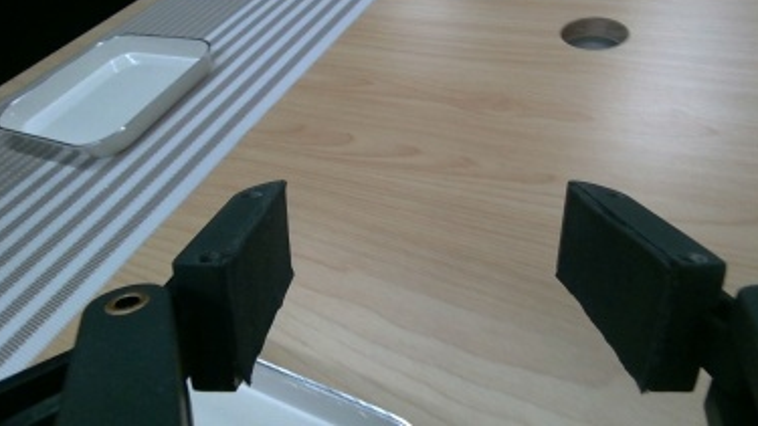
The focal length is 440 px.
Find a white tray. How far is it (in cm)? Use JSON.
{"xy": [96, 103], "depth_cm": 39.9}
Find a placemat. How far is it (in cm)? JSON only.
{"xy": [63, 208], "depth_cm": 30.6}
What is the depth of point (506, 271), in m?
0.218
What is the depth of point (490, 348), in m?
0.194
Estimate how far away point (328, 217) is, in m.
0.262
